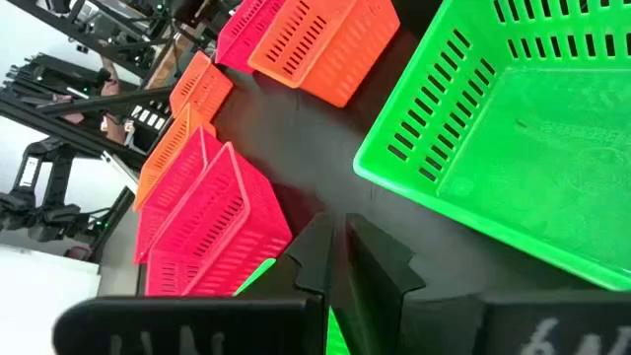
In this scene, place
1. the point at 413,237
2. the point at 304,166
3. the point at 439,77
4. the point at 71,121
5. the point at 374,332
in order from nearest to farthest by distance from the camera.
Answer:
the point at 374,332, the point at 439,77, the point at 413,237, the point at 304,166, the point at 71,121

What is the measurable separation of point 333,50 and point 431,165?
142 millimetres

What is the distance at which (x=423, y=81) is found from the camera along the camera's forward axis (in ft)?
0.566

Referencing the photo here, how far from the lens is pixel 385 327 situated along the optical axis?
0.071 metres

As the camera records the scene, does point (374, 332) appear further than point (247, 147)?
No

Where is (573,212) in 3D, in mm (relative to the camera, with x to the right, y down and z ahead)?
(120, 16, 147)

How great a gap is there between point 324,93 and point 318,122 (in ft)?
0.158

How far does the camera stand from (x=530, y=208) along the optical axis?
0.160 m

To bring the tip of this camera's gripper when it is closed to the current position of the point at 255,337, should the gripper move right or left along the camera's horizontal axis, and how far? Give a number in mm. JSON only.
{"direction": "left", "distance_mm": 17}

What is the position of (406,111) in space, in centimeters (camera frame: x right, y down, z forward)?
(5.0, -3.5, 17.3)

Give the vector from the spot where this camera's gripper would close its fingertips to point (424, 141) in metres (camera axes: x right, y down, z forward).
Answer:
(0.054, -0.039, 0.077)

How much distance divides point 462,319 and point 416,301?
1.5 centimetres

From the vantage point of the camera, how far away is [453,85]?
183 mm

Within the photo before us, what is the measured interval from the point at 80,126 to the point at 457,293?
0.861 m

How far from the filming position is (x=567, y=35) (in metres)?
0.160

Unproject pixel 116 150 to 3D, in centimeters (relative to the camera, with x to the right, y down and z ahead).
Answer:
(-44.7, -6.1, 72.7)

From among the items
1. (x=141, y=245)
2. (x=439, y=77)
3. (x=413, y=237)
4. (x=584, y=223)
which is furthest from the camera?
(x=141, y=245)

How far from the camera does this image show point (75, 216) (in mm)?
871

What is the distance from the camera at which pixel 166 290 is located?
33.4 centimetres

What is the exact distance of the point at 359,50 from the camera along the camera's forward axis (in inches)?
11.32

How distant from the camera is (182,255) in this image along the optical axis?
39.0 centimetres

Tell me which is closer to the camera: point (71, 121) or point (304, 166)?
point (304, 166)

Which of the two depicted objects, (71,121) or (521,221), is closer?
(521,221)

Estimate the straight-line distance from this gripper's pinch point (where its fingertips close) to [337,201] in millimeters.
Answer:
158

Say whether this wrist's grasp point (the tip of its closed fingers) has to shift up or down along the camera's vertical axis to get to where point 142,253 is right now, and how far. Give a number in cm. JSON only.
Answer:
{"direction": "down", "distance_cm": 7.2}

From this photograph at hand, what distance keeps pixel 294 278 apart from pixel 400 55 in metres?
0.268

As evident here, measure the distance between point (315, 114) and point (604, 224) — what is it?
0.260 metres
